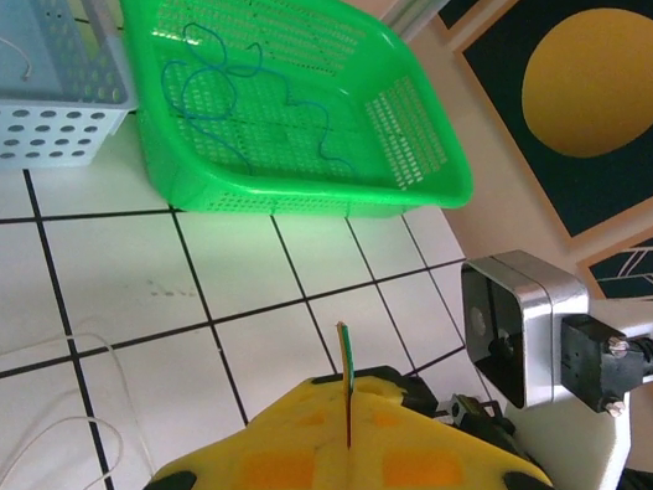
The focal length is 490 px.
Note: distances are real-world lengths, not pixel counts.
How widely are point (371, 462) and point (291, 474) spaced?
0.012 m

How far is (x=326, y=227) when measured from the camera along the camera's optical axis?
51.5cm

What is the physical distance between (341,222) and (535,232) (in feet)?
0.971

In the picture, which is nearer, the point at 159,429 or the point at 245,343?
the point at 159,429

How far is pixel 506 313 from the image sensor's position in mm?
152

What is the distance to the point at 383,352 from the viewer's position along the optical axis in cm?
48.1

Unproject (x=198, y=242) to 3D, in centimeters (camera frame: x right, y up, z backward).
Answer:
(-10.6, 0.2, -40.9)

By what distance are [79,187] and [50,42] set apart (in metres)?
0.131

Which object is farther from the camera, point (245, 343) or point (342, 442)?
point (245, 343)

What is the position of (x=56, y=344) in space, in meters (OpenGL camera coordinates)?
(-0.170, -0.062, -0.310)

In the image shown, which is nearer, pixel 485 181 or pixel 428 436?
pixel 428 436

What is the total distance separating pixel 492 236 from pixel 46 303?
570mm

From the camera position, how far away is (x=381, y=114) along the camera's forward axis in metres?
0.633

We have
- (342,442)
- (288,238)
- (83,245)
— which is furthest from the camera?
(288,238)

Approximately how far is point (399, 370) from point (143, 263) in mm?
263

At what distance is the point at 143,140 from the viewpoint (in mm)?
400

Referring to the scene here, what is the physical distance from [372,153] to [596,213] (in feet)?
0.956

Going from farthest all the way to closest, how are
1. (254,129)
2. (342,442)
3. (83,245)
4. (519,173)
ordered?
(519,173) → (254,129) → (83,245) → (342,442)

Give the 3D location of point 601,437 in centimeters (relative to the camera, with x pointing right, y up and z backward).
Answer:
(8.4, -5.9, -14.7)

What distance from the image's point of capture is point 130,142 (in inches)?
16.30

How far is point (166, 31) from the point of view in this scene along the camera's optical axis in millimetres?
473

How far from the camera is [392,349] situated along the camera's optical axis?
49.0 cm

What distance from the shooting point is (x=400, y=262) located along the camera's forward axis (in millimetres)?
565
